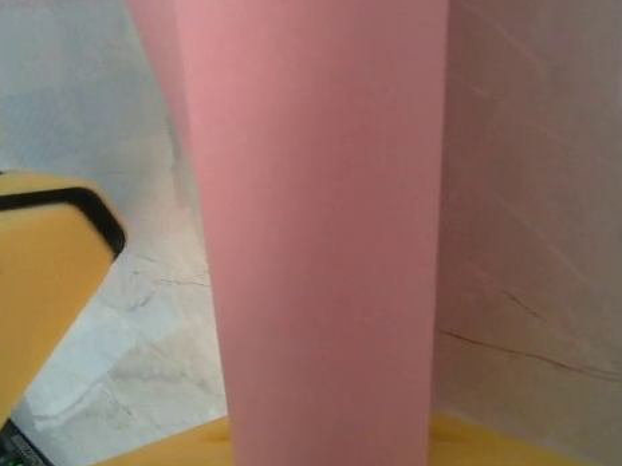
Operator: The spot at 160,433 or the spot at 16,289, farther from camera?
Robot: The spot at 160,433
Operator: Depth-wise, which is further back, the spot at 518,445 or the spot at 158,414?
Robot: The spot at 158,414
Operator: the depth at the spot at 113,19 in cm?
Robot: Approximately 12.1 cm
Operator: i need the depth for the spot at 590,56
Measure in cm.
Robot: Approximately 6.1 cm
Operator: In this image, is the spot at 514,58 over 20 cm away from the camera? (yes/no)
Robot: No
